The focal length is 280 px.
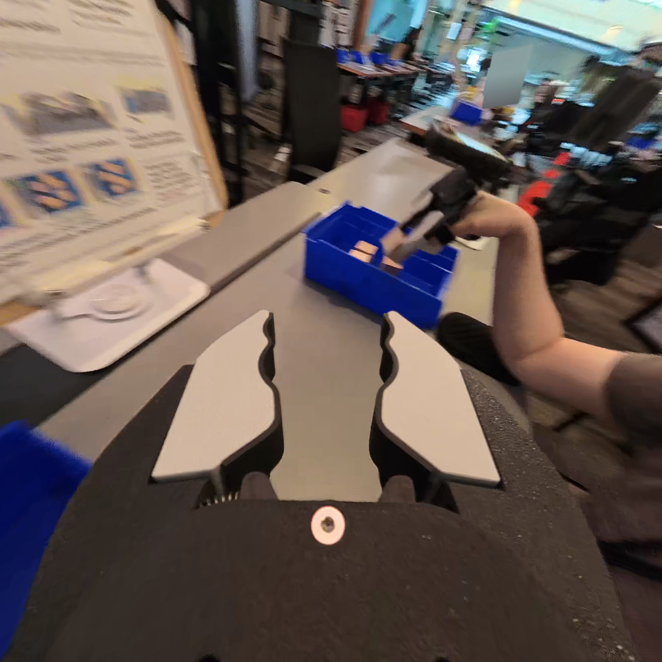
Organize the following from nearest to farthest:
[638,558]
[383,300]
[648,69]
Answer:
[638,558]
[383,300]
[648,69]

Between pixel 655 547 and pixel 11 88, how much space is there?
72.9 centimetres

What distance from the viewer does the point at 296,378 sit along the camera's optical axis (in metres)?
0.423

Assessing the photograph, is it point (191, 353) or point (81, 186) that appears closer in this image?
point (81, 186)

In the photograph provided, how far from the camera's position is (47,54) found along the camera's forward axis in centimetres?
23.4

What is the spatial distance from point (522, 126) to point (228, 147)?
352.3 cm

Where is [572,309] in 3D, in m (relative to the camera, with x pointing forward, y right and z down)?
(2.228, 1.935, -0.170)

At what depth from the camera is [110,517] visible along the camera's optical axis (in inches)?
2.09

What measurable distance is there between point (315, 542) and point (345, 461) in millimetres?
340

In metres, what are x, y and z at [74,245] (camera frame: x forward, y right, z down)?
(0.274, -0.253, -0.085)

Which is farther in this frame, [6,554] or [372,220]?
[372,220]

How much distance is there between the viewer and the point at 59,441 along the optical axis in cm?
30.4

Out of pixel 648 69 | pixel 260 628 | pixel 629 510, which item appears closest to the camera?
pixel 260 628

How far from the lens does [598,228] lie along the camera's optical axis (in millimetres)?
1729

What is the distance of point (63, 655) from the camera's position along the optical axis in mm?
36

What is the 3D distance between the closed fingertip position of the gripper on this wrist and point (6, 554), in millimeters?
359

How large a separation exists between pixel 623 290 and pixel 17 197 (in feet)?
12.863

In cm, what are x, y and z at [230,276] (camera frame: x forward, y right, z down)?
(54.0, -19.5, -10.6)

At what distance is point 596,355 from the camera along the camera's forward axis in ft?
1.356

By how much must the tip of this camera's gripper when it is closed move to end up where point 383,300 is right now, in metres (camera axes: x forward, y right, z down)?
(0.387, 0.102, -0.050)

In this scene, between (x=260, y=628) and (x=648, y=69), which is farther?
(x=648, y=69)

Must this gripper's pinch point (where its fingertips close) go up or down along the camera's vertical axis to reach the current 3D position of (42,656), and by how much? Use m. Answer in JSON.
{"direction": "down", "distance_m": 0.053}

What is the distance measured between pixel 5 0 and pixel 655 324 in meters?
1.159

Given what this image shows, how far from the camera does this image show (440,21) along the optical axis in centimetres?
495.0

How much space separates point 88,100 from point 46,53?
3.4 centimetres

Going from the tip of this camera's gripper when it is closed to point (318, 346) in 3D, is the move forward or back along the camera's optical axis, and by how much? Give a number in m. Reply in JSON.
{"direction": "forward", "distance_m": 0.330}

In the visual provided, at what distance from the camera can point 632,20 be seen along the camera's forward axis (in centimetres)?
410.6
